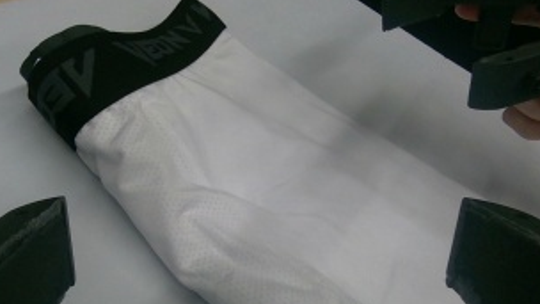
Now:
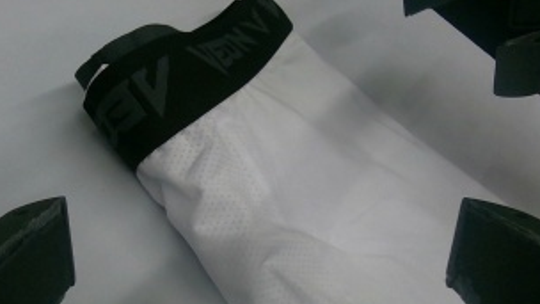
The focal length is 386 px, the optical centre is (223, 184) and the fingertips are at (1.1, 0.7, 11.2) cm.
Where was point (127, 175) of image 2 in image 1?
[70, 154]
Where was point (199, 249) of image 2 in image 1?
[126, 205]
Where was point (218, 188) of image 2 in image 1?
[138, 151]
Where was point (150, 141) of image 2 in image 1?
[79, 117]
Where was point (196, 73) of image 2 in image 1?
[121, 62]
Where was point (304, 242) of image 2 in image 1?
[226, 199]
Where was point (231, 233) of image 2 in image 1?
[151, 188]
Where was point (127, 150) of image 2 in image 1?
[65, 129]
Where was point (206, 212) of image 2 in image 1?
[129, 172]
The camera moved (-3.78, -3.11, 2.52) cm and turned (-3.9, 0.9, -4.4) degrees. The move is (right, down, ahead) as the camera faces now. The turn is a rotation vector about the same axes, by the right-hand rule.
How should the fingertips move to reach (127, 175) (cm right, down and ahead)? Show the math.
In image 1: (70, 154)
Lens distortion: small
Without the rotation = (70, 154) rotated by (3.9, -0.9, 4.4) degrees = (65, 115)
Shift in x = 65 - 127 = -62 px
Pixels from centre = 65 - 223 = -158 px
Depth = (focal length × move right - pixels from centre × move ahead) / shift = (386 × (-3.78) - (-158) × 2.52) / (-62) = (-1459.08 - (-398.16)) / (-62) = -1060.92 / (-62) = 17.1 cm
Right of the camera = (x - centre x) × depth / focal length = (127 - 223) × 17.1 / 386 = -4.3 cm
Down from the camera = (y - centre y) × depth / focal length = (175 - 184) × 17.1 / 386 = -0.4 cm
From the fingertips = (right, down, depth) - fingertips = (-4.3, -0.4, 17.1) - (1.1, 0.7, 11.2) = (-5.4, -1.1, 5.9) cm
Between the fingers? no
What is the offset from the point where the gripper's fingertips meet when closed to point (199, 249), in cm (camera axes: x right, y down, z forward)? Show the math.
In image 1: (126, 205)
Lens distortion: small
Without the rotation = (126, 205) rotated by (3.9, -0.9, 4.4) degrees = (119, 171)
Shift in x = 119 - 199 = -80 px
Pixels from centre = 119 - 223 = -104 px
Depth = (focal length × move right - pixels from centre × move ahead) / shift = (386 × (-3.78) - (-104) × 2.52) / (-80) = (-1459.08 - (-262.08)) / (-80) = -1197 / (-80) = 15.0 cm
Right of the camera = (x - centre x) × depth / focal length = (199 - 223) × 15.0 / 386 = -0.9 cm
Down from the camera = (y - centre y) × depth / focal length = (249 - 184) × 15.0 / 386 = 2.5 cm
From the fingertips = (right, down, depth) - fingertips = (-0.9, 2.5, 15.0) - (1.1, 0.7, 11.2) = (-2.0, 1.8, 3.8) cm
Between the fingers? no
